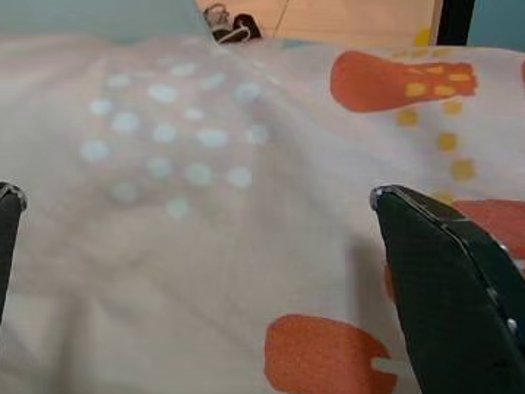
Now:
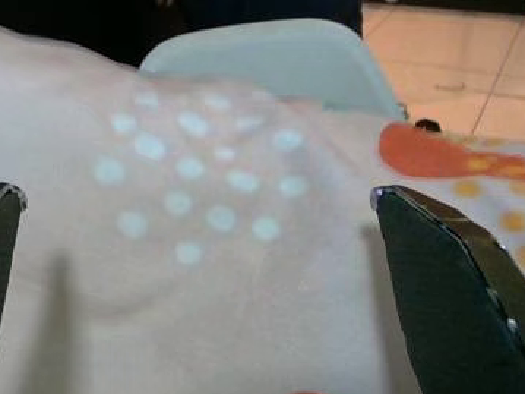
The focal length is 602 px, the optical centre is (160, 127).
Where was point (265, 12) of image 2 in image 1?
out of view
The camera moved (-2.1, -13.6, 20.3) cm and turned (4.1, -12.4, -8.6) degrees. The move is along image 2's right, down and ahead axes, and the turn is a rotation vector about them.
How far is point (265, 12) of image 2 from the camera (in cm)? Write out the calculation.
Same point in image 1: out of view, so can't triangulate
Depth by eye ≈ 74.5 cm
